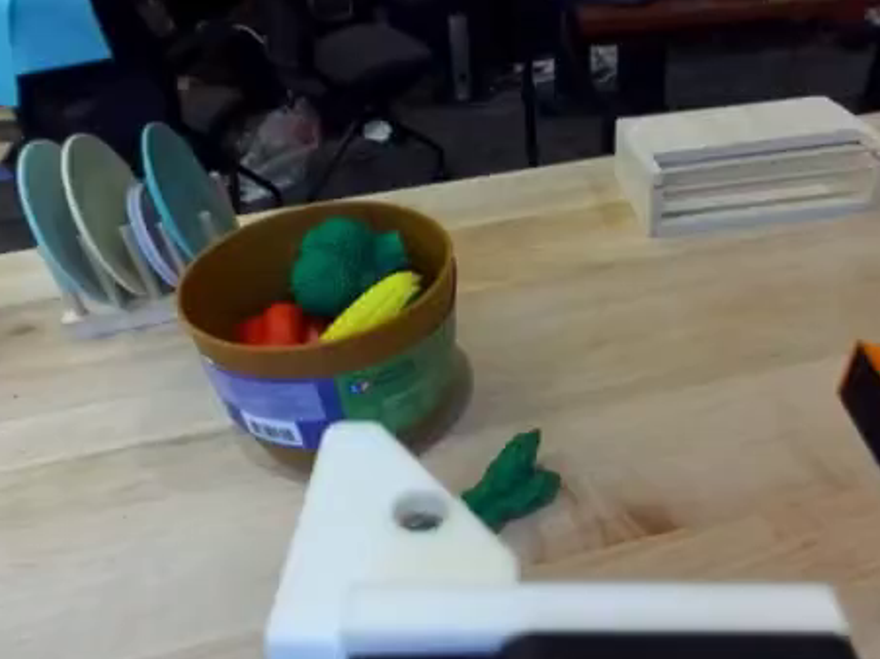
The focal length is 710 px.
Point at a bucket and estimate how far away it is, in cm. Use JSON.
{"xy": [379, 377], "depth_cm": 33.5}
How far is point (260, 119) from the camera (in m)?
2.823
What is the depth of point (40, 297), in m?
0.542
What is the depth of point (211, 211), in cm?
49.5
